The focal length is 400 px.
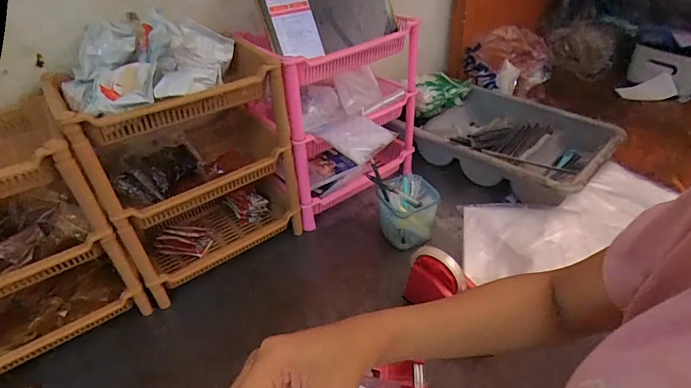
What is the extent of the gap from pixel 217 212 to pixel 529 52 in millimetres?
890

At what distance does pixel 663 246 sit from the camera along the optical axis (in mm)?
256

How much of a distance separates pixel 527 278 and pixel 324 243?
0.46 m

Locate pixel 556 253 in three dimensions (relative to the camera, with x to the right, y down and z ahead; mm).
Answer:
(363, 102, 694)

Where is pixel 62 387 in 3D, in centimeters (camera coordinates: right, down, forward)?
(-40.5, 27.7, 57.7)

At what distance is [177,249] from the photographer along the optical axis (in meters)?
0.74

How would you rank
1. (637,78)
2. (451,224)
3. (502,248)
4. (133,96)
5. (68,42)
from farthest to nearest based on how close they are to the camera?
(637,78), (451,224), (502,248), (68,42), (133,96)

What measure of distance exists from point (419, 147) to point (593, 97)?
660 millimetres

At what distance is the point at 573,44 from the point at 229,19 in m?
1.13

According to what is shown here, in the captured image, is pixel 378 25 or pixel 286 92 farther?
pixel 378 25

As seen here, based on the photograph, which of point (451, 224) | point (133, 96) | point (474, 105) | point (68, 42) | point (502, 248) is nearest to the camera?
point (133, 96)

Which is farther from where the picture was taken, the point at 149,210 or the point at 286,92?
the point at 286,92

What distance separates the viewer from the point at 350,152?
26.92 inches

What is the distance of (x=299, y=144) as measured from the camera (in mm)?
687

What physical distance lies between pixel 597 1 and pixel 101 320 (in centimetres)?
145.5

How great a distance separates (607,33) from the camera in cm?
128.9

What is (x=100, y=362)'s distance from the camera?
60.2 cm

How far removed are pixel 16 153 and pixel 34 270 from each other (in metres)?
0.15

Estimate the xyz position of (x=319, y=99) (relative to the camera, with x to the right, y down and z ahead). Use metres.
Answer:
(-0.051, -0.186, 0.794)

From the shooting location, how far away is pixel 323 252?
2.507ft

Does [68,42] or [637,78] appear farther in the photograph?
[637,78]

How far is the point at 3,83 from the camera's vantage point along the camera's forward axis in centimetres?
57.3

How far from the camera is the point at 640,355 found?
0.740 ft
